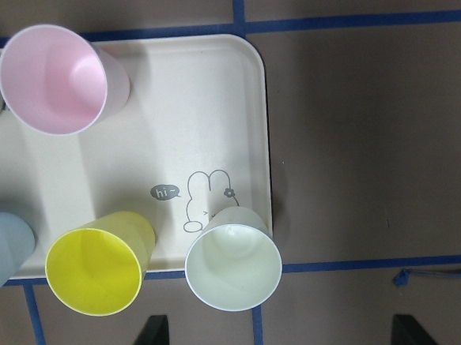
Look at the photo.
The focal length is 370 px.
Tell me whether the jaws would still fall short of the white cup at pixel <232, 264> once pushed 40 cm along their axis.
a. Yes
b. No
b. No
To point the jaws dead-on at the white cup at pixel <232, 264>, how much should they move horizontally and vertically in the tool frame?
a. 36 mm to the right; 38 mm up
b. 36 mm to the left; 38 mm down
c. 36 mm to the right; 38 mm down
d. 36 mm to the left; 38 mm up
b. 36 mm to the left; 38 mm down
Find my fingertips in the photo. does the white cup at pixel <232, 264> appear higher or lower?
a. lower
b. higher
b. higher
